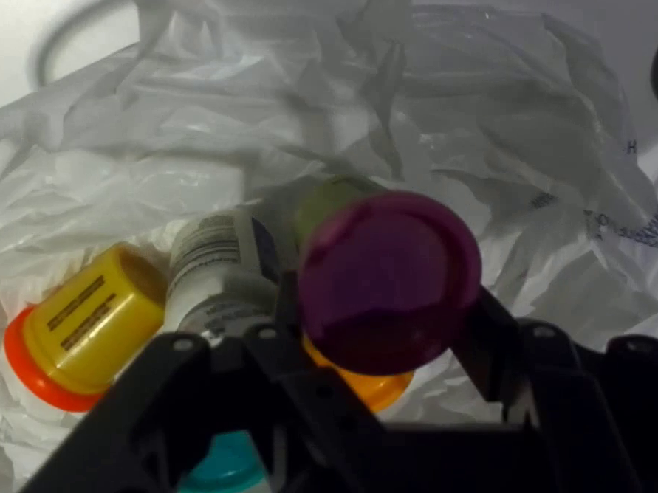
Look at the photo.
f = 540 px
The true width of the purple lid is 2.0 in.
When the yellow tub and the purple lid are compared by distance to the camera, the closer is the purple lid.
The vector from the yellow tub at (x=95, y=324) to the purple lid at (x=390, y=283) has a length of 4.8 in.
